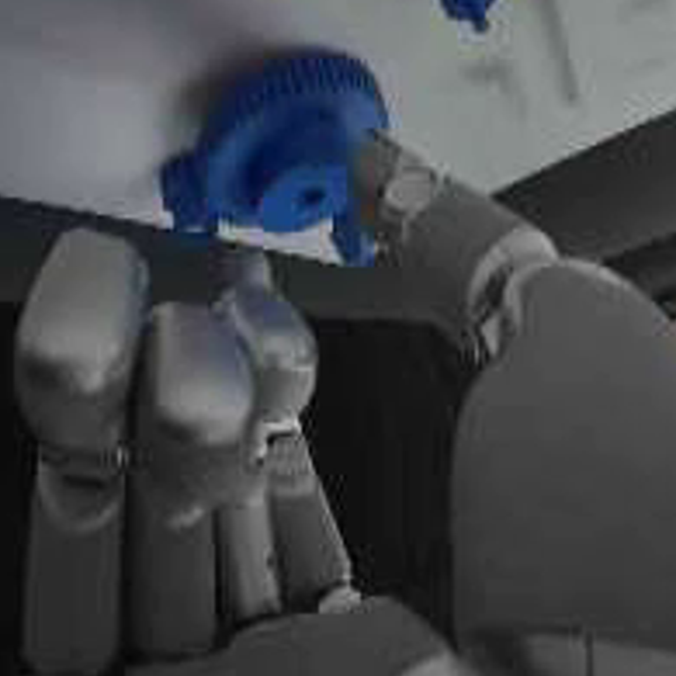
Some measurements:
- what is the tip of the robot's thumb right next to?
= it's right next to the large blue plastic part.
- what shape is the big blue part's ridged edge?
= it's curved like part of a circle.
- I need to know which of the point at (209,164) and the point at (435,414) is farther from the camera.
= point at (435,414)
- the depth at the blue gear @ (275,147)? (in centimeters) Round it.
= 12
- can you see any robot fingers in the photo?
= yes, several grey ones
